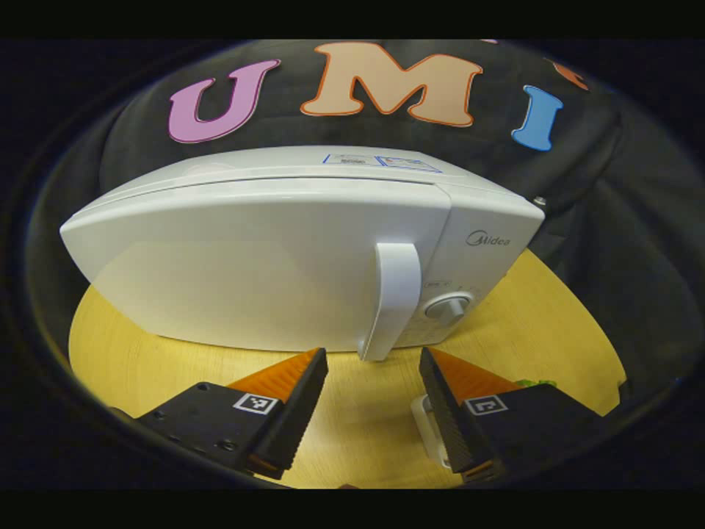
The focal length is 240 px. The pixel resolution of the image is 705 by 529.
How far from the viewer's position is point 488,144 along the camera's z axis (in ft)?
1.355

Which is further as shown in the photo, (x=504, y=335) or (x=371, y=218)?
(x=504, y=335)

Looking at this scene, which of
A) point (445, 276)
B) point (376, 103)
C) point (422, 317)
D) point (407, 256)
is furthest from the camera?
point (376, 103)

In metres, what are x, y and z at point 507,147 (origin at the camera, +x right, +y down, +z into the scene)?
(0.364, -0.328, 0.406)

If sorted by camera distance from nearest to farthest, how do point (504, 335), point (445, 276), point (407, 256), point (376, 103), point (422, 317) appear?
point (407, 256) → point (445, 276) → point (422, 317) → point (504, 335) → point (376, 103)

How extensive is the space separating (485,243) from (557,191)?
0.627m

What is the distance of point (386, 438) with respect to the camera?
17.3cm

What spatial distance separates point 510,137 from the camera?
384 mm

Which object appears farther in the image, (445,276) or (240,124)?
(240,124)

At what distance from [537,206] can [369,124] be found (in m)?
0.437

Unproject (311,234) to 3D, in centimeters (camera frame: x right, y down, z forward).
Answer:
(-2.3, -1.8, 12.6)

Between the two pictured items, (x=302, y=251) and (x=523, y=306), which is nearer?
(x=302, y=251)

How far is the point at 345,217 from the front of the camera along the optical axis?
119 millimetres

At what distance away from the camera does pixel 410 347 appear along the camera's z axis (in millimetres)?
268

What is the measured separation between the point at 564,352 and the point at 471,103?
0.587m

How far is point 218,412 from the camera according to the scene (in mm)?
61

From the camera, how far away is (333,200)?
0.113 m

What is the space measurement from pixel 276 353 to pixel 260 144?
0.462m

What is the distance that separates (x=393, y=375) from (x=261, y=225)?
22.7 cm

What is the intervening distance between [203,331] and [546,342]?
0.484 m

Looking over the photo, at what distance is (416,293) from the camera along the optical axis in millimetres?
129

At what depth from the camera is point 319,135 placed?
16.35 inches

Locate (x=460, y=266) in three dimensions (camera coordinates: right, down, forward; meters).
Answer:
(0.074, 0.001, 0.150)
